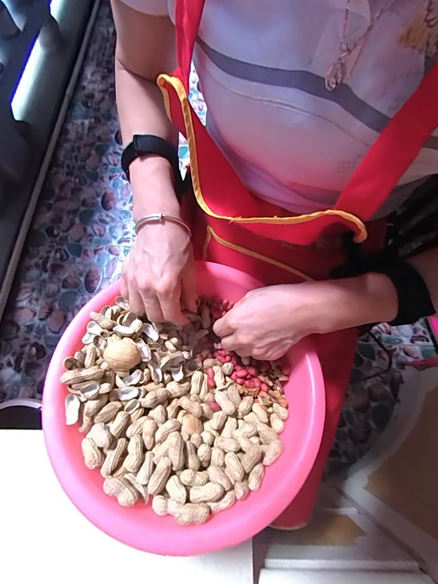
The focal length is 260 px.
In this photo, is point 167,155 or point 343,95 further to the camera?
point 167,155

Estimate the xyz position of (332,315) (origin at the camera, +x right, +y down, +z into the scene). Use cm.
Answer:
(10.5, 2.2, 24.5)

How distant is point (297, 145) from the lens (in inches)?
7.54

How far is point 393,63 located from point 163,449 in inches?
12.37

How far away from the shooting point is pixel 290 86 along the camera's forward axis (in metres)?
0.170

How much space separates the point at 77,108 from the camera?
107.0 centimetres

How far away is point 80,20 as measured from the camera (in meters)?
1.202

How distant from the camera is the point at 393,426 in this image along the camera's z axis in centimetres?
65.1

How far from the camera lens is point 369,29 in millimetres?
135

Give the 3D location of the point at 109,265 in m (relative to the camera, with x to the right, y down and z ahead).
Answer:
(-0.348, -0.084, 0.835)

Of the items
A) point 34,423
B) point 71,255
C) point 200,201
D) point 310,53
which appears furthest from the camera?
point 71,255

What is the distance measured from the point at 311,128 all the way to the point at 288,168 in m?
0.036

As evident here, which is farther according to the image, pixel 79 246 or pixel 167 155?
pixel 79 246

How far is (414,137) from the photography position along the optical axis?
0.137 metres

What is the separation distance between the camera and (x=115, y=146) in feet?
3.307

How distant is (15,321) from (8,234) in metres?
0.334

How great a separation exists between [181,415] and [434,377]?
623 mm

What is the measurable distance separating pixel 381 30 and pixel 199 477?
0.326 metres

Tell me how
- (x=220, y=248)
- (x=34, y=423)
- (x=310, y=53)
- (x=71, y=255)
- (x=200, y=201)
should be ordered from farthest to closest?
(x=71, y=255), (x=34, y=423), (x=220, y=248), (x=200, y=201), (x=310, y=53)

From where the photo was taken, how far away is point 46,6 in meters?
1.023

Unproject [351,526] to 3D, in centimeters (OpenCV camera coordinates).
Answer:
(19.9, 35.2, 39.6)

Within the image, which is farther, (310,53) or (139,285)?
(139,285)

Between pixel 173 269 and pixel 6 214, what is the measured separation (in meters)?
0.940
